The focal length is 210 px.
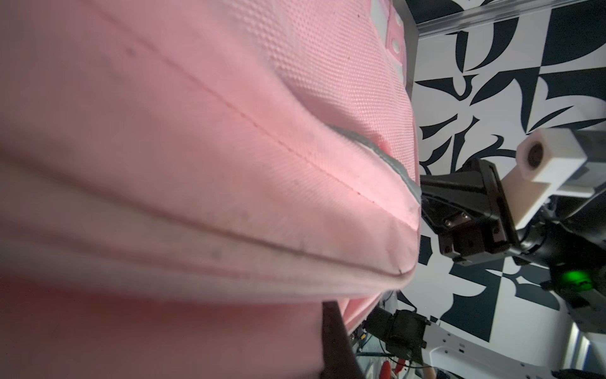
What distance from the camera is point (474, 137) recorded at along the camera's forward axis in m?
0.644

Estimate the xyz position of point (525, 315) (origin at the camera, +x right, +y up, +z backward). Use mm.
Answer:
(606, -355, -599)

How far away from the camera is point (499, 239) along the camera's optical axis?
0.629ft

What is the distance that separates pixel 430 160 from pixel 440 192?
58.4cm

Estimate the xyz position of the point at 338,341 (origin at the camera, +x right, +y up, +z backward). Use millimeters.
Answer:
(8, -43, -61)

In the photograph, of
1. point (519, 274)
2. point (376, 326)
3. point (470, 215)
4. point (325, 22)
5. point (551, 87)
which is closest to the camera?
point (325, 22)

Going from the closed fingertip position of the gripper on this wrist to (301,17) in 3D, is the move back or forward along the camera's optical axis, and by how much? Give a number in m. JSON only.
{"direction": "back", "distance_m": 0.022}

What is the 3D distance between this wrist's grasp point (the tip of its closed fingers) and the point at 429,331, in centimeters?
49.5

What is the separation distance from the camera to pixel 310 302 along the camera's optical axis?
82mm

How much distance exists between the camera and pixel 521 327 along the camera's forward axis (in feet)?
1.986

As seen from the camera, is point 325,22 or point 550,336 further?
point 550,336

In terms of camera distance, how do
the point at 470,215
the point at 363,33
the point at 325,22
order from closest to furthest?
the point at 325,22 < the point at 363,33 < the point at 470,215

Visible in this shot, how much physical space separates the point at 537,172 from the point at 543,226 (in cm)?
9.8

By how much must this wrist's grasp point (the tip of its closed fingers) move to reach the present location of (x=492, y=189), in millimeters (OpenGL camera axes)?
(175, 44, -109)

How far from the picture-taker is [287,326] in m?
0.072

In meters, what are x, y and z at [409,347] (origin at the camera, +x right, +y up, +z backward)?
(0.211, -0.328, -0.450)

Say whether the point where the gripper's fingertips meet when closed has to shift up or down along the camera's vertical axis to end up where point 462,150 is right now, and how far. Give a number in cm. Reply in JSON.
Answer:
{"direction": "up", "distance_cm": 14.3}

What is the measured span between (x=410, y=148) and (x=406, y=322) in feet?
1.506

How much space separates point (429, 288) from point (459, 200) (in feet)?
2.286

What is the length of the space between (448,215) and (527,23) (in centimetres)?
69.3

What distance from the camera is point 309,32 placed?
3.07 inches

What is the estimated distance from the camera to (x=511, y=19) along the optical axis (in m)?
0.579

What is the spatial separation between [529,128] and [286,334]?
2.629ft

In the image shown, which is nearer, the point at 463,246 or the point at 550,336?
the point at 463,246

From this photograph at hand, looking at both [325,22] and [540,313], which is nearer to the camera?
[325,22]

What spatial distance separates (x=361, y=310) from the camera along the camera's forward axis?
0.350 feet

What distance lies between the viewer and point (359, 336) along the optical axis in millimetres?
537
